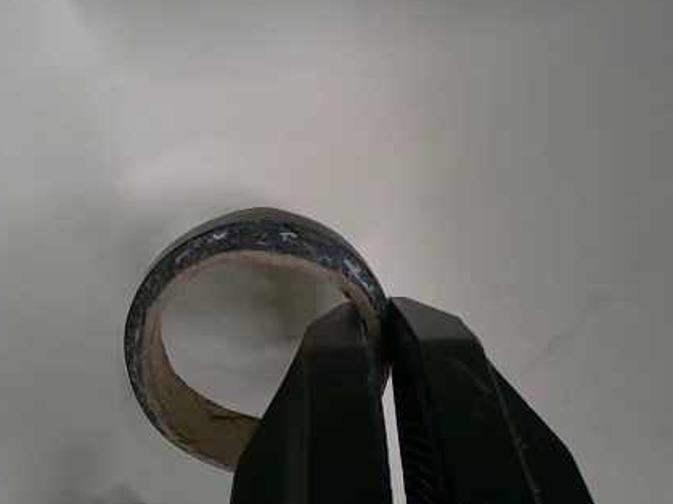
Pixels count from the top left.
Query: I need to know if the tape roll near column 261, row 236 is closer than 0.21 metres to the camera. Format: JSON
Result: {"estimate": true}
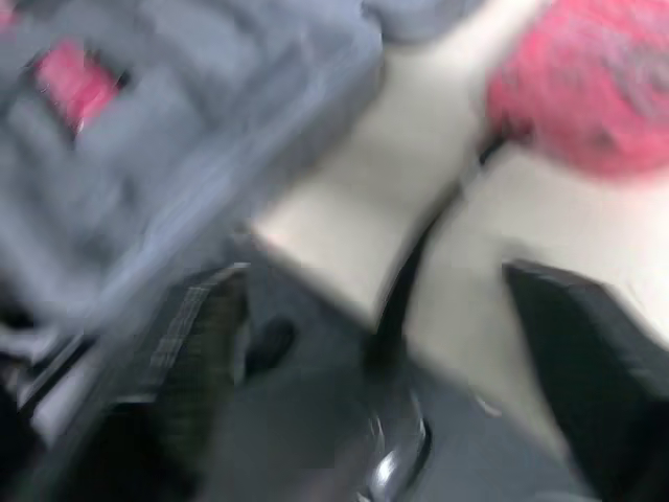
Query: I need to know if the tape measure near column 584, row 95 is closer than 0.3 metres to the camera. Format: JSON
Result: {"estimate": true}
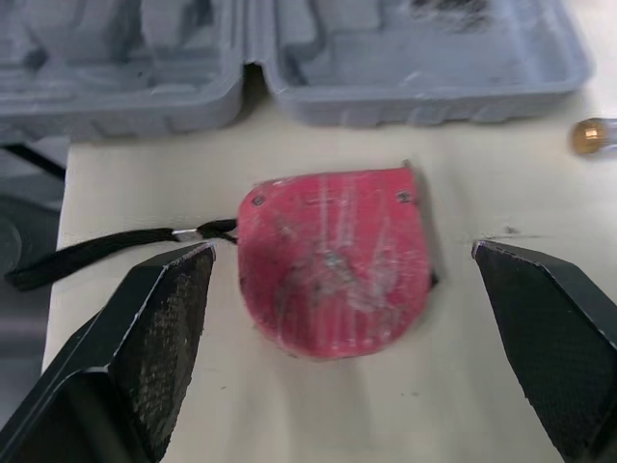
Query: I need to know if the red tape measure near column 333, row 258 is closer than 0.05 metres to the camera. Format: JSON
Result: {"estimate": false}
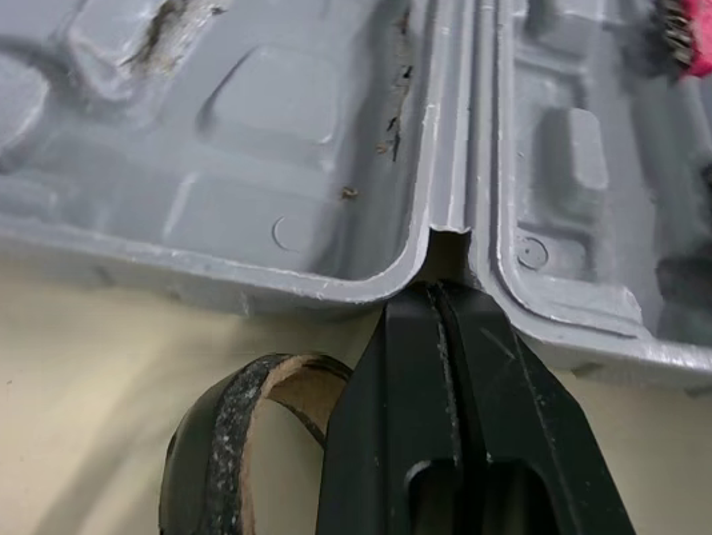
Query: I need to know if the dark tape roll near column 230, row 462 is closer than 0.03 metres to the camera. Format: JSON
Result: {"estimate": false}
